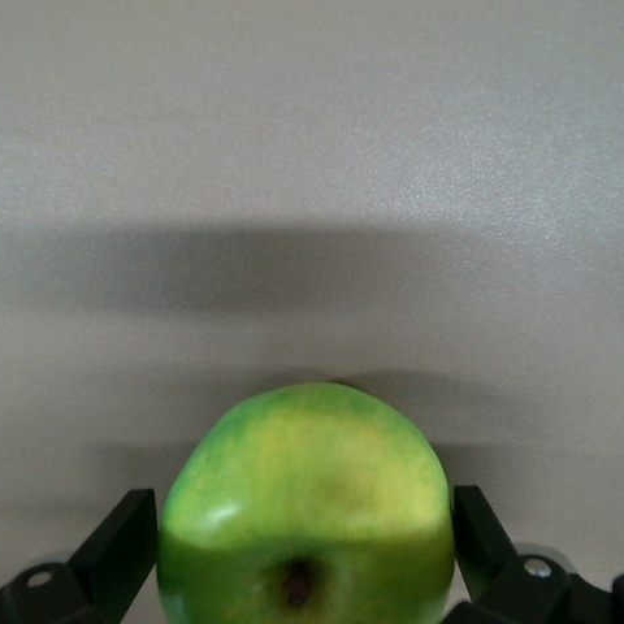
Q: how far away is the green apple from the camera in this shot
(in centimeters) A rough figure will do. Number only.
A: 11
